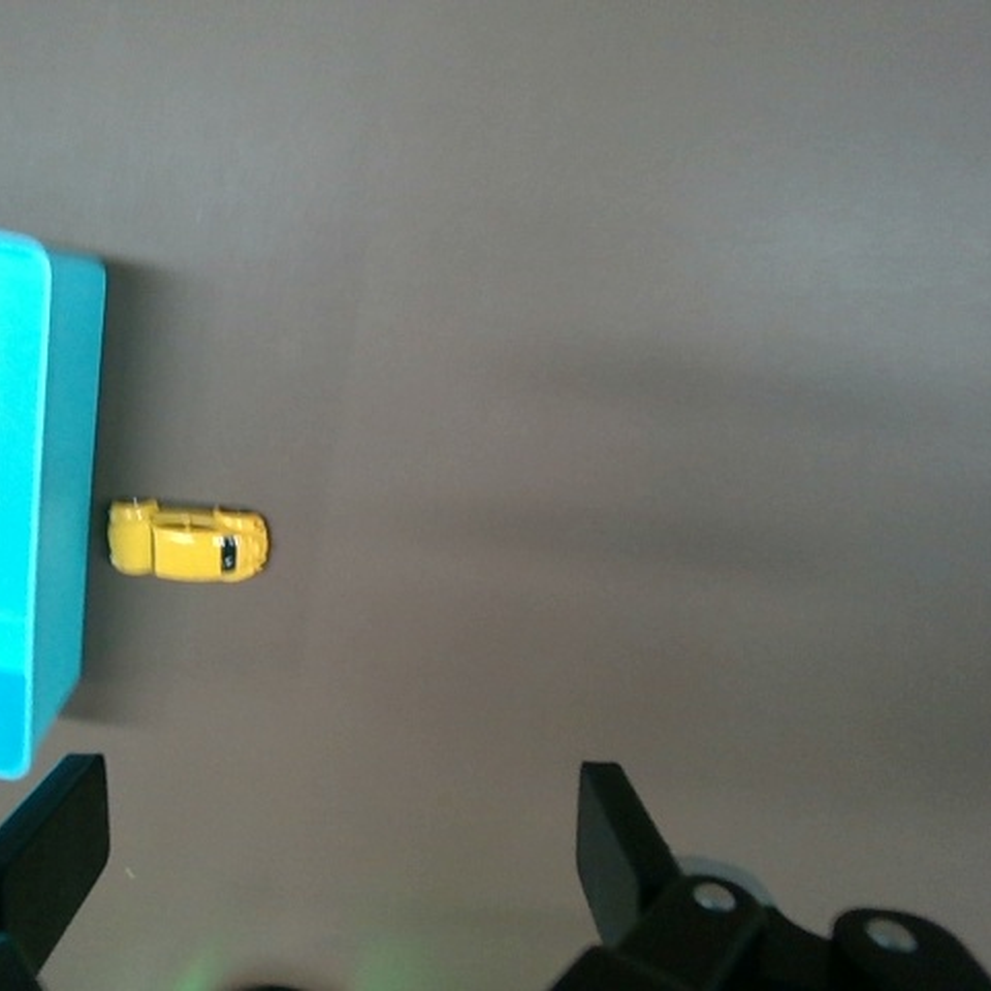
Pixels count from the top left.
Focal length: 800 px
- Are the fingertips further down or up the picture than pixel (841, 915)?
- Up
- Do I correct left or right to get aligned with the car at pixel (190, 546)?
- Left
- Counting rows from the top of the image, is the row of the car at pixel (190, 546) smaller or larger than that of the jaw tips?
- Smaller
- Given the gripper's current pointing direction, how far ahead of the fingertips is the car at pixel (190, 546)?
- Approx. 35.5 cm
